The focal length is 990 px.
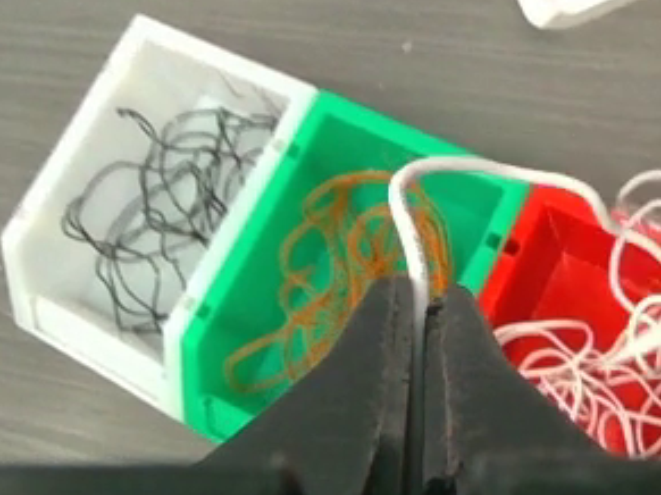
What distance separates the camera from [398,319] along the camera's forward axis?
0.407 feet

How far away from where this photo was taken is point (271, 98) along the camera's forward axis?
1.674 ft

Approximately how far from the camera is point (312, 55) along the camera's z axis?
1.950ft

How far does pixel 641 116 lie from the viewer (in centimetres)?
51.8

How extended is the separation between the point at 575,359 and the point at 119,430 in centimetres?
26.0

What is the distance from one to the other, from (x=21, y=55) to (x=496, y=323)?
38.5 centimetres

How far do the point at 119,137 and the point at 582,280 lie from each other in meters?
0.264

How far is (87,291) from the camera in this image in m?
0.578

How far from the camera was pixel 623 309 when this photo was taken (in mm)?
487

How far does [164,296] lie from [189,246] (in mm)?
31

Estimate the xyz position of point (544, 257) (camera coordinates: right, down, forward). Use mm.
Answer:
(106, 5, 476)

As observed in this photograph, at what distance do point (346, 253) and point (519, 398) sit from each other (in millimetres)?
434

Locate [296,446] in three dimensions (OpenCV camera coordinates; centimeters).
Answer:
(-0.3, 1.7, 8.5)

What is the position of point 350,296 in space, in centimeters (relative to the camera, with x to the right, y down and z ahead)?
(1.3, 2.6, 53.6)

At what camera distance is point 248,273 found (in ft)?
1.608

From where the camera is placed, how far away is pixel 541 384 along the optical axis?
0.465 metres

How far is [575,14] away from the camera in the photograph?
530mm
